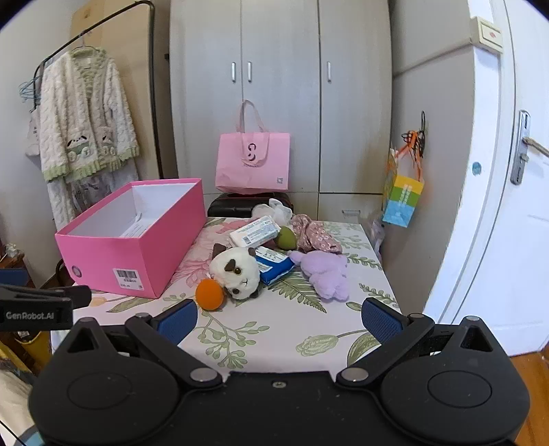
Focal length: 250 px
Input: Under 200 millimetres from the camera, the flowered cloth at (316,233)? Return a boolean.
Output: False
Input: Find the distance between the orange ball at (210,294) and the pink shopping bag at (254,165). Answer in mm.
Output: Approximately 815 millimetres.
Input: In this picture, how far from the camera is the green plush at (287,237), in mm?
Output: That's 476 millimetres.
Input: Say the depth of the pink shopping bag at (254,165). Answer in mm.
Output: The depth is 1047 millimetres.
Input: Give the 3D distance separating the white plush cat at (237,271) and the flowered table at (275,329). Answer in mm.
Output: Around 92 millimetres.
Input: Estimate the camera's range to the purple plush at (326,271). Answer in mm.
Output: The camera is 374 millimetres from the purple plush at (326,271).
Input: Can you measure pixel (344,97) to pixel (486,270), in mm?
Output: About 919 millimetres.
